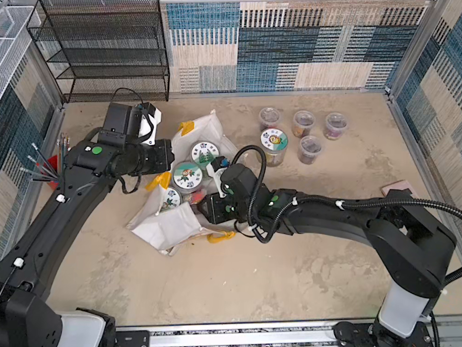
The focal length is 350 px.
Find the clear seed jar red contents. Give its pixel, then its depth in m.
(304, 118), 1.086 m
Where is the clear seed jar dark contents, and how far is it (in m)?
(335, 123), 1.076 m
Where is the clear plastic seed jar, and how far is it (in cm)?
(270, 115), 110.1 cm
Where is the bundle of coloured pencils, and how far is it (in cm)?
(63, 142), 91.0 cm
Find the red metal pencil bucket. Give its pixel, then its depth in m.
(53, 161), 0.935 m
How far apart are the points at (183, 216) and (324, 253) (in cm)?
38.4
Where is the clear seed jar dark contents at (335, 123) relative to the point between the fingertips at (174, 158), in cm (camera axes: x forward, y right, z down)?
27.5, 46.7, -8.6
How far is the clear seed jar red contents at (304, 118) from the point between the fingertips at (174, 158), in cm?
47.8
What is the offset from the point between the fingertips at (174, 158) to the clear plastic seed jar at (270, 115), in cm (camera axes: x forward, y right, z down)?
30.0, 27.1, -10.9
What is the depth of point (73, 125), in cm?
115.1
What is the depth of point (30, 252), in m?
0.435
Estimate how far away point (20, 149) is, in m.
1.028
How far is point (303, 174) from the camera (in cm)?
102.9
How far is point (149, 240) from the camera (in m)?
0.892
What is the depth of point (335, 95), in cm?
123.6
